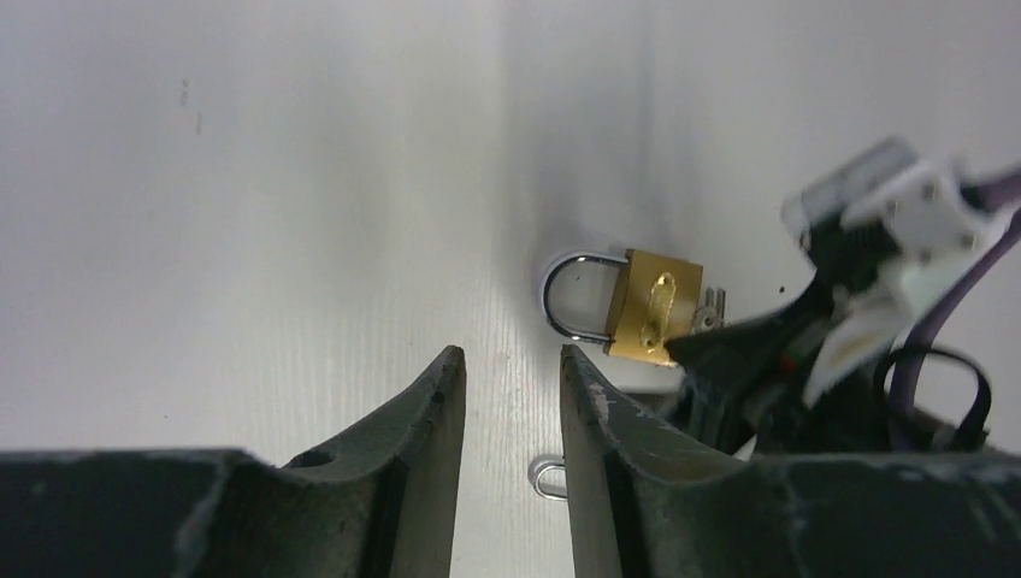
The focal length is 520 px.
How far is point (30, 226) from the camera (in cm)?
25.0
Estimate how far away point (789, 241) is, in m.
0.351
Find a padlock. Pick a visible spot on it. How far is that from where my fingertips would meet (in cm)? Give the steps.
Where the fingertips would meet: pixel (511, 355), depth ≈ 14.9 cm
Padlock: pixel (657, 289), depth ≈ 31.3 cm
Ahead = object depth - fingertip depth = 31.3 - 14.9 = 16.4 cm
Right of the fingertips ≈ 8.6 cm
Down from the fingertips ≈ -1.9 cm
Total distance = √(ahead² + right² + down²) = √(16.4² + 8.6² + (-1.9)²) = 18.6 cm
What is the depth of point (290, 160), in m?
0.274
